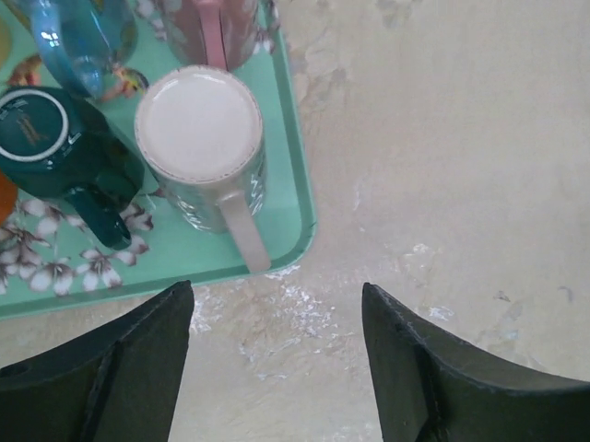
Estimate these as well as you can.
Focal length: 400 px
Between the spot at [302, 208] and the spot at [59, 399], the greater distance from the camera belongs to the spot at [302, 208].
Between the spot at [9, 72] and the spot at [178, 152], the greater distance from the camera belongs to the spot at [9, 72].
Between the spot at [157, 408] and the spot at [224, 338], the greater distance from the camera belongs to the spot at [224, 338].
